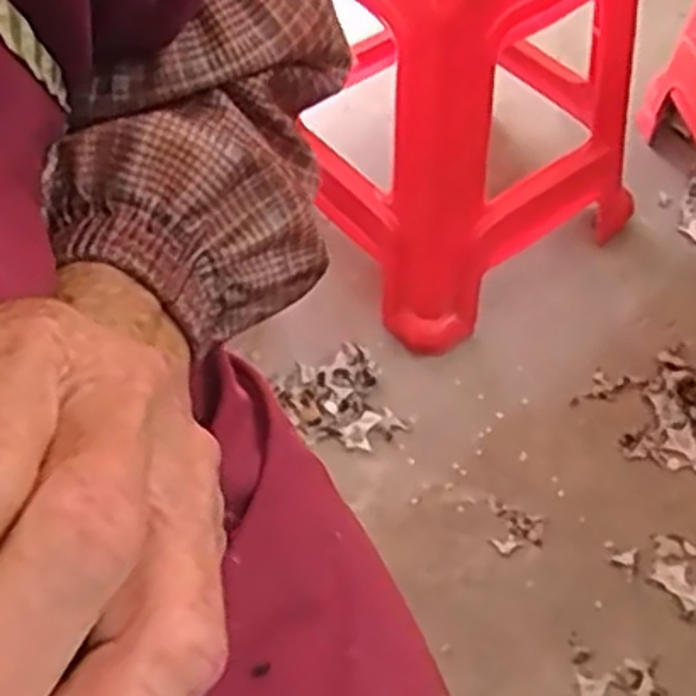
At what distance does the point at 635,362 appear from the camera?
3.792 feet

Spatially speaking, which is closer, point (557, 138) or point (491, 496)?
point (491, 496)

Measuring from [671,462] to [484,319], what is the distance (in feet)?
0.92

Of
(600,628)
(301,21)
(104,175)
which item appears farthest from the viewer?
(600,628)

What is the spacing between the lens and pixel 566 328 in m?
1.19

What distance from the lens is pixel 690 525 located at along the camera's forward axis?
1.04 meters

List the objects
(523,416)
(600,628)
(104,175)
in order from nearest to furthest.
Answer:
(104,175) < (600,628) < (523,416)

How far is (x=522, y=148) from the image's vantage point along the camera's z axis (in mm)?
1430

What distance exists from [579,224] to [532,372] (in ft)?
0.83

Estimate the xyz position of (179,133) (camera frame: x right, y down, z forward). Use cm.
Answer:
(-5.1, -6.5, 28.2)

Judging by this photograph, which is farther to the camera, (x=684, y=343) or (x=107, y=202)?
(x=684, y=343)

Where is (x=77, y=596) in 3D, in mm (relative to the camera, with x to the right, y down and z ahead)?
(-38, 35, 139)

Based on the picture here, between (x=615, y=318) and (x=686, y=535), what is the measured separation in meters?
0.29

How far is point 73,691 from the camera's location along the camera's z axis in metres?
0.15

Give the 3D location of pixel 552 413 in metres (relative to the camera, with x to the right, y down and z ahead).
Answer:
(0.244, 0.077, 1.139)

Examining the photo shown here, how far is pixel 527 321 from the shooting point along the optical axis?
1.20m

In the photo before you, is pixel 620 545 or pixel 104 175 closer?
pixel 104 175

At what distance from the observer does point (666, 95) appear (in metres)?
1.36

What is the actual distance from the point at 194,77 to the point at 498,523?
82.6 centimetres

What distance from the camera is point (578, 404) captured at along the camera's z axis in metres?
1.14

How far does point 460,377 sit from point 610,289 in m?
0.24

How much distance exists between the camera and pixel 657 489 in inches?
42.27

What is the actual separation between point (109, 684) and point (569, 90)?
3.839 ft
